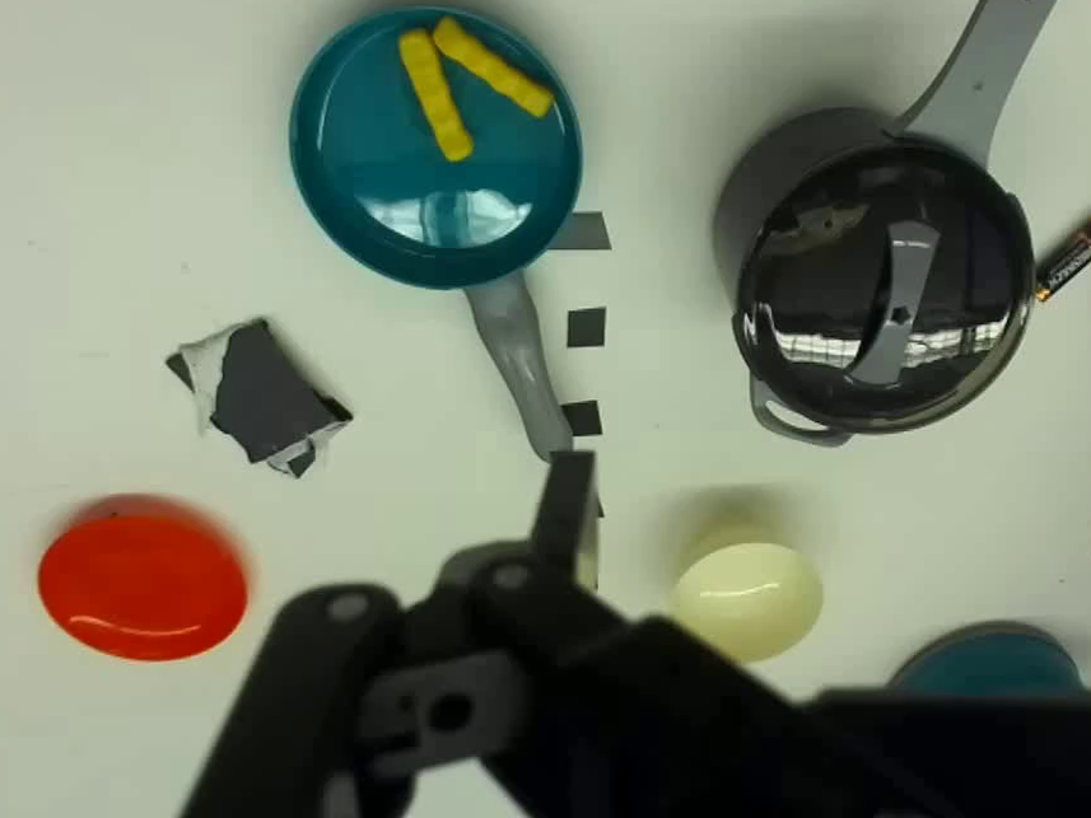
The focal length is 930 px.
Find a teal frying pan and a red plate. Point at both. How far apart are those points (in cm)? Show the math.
Teal frying pan: at (441, 221), depth ≈ 40.4 cm
Red plate: at (141, 580), depth ≈ 47.4 cm
Difference across the image ≈ 24.0 cm
Depth difference = 47.4 - 40.4 = 7.0 cm
Straight-line distance = sqrt(difference across the image^2 + depth difference^2) = sqrt(24.0^2 + 7.0^2) = 25.0 cm
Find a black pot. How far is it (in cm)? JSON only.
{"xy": [871, 228], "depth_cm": 34.0}
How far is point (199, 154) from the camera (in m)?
0.384
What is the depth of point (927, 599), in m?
0.549
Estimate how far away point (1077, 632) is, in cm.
57.8
